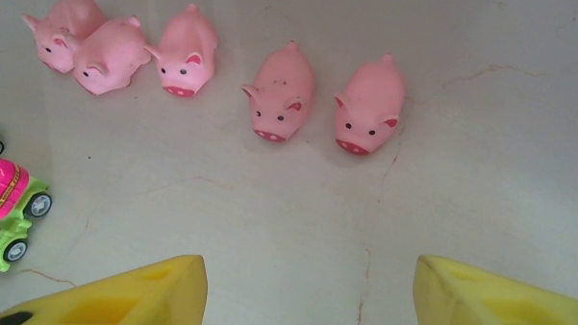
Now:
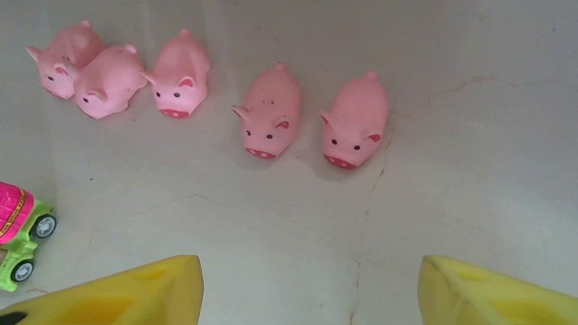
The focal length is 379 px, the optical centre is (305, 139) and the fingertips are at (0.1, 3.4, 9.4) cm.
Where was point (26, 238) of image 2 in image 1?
[20, 216]
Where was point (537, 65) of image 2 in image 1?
[556, 56]
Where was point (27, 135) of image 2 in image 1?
[22, 109]
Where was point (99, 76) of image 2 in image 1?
[101, 49]
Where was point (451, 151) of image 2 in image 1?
[466, 140]
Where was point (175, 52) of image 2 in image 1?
[182, 27]
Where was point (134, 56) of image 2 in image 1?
[137, 29]
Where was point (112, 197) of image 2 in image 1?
[111, 177]
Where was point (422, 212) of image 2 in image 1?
[435, 202]
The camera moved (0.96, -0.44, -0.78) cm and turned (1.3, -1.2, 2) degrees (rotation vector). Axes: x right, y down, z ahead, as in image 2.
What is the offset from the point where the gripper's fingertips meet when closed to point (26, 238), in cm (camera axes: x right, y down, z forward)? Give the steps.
Match in image 1: (20, 216)
Lens distortion: small
Without the rotation = (20, 216) rotated by (-1.3, 1.2, -2) degrees = (34, 233)
Disparity in x = 34 - 26 = 8 px, too small to triangulate
Estimated depth ≈ 20.0 cm
Right of the camera ≈ -14.9 cm
Down from the camera ≈ 5.3 cm
From the fingertips = (right, down, depth) - fingertips = (-14.9, 5.3, 20.0) - (0.1, 3.4, 9.4) = (-15.0, 1.9, 10.6) cm
Between the fingers? no
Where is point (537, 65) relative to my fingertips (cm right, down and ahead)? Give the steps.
Match in image 1: (556, 56)
Lens distortion: small
Without the rotation = (556, 56) rotated by (-1.3, 1.2, -2) degrees = (563, 55)
Disparity in x = 563 - 537 = 26 px
Pixels from centre = 563 - 305 = 258 px
Depth = (focal length · move right - pixels from centre · move ahead) / disparity = (379 · 0.96 - 258 · (-0.78)) / 26 = (363.84 - (-201.24)) / 26 = 565.08 / 26 = 21.7 cm
Right of the camera = (x - centre x) · depth / focal length = (537 - 305) · 21.7 / 379 = 13.3 cm
Down from the camera = (y - centre y) · depth / focal length = (65 - 139) · 21.7 / 379 = -4.2 cm
From the fingertips = (right, down, depth) - fingertips = (13.3, -4.2, 21.7) - (0.1, 3.4, 9.4) = (13.2, -7.6, 12.3) cm
Between the fingers? no
